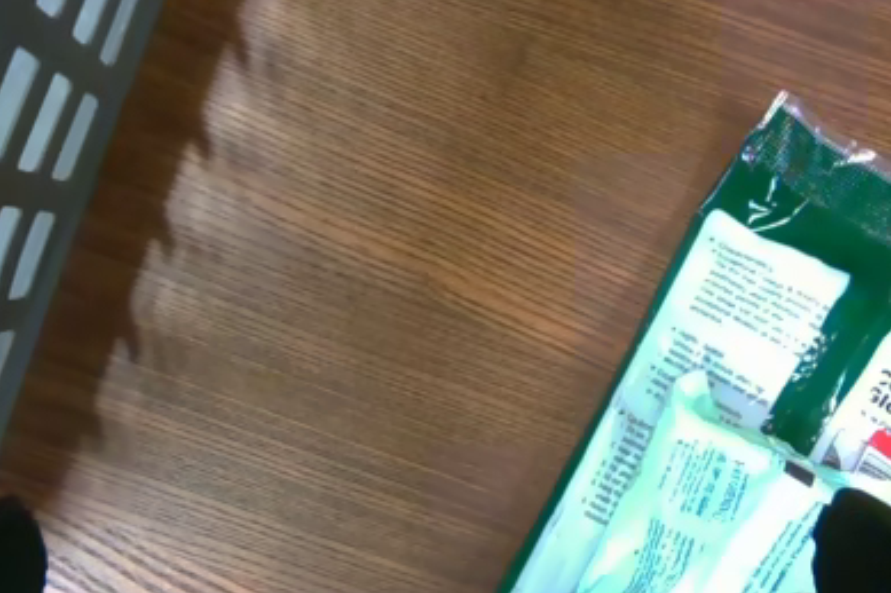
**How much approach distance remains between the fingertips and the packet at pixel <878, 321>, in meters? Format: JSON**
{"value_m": 0.149}

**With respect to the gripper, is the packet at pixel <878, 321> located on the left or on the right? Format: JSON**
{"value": "right"}

